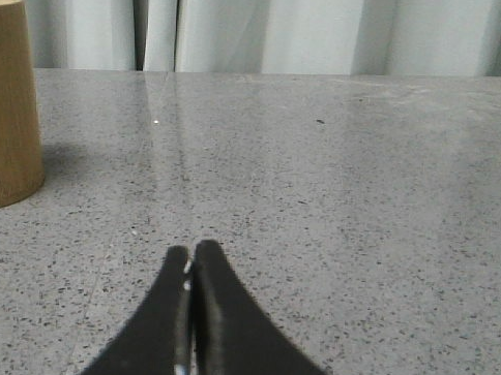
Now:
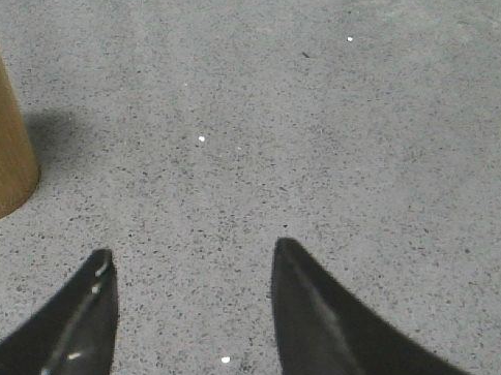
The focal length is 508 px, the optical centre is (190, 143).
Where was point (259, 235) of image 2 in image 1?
[277, 233]
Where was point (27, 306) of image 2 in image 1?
[7, 274]
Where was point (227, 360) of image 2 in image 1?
hidden
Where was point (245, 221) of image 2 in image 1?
[261, 223]
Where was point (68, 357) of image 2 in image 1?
on the gripper
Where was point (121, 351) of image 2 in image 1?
[110, 317]
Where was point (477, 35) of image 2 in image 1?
[490, 117]
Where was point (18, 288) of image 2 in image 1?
[0, 260]
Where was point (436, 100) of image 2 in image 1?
[457, 153]
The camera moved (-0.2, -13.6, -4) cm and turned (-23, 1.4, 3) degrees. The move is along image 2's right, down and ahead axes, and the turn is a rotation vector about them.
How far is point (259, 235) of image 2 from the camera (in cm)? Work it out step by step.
In image 1: (277, 233)
Lens distortion: small
Without the rotation = (277, 233) rotated by (23, -1.4, -3) degrees = (264, 22)
Shift in y = 22 - 235 = -213 px
Pixels from centre = 22 - 143 = -121 px
Depth = (focal length · move down - pixels from centre · move ahead) / shift = (508 · (-13.6) - (-121) · (-4)) / (-213) = (-6908.8 - 484) / (-213) = -7392.8 / (-213) = 34.7 cm
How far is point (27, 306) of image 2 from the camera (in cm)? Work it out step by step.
In image 1: (7, 274)
Lens distortion: small
Without the rotation = (7, 274) rotated by (23, -1.4, -3) degrees = (-1, 77)
Shift in y = 77 - 306 = -229 px
Pixels from centre = 77 - 143 = -66 px
Depth = (focal length · move down - pixels from centre · move ahead) / shift = (508 · (-13.6) - (-66) · (-4)) / (-229) = (-6908.8 - 264) / (-229) = -7172.8 / (-229) = 31.3 cm
